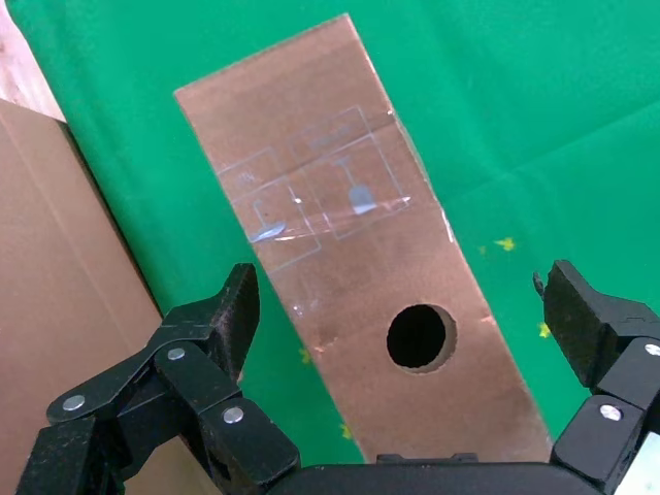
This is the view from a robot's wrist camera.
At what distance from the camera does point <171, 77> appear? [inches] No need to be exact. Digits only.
18
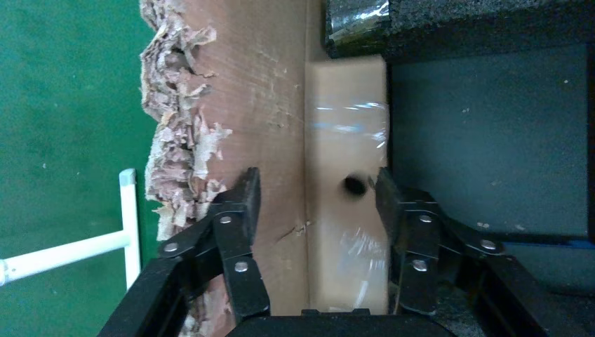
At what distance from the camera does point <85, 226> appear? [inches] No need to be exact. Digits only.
48
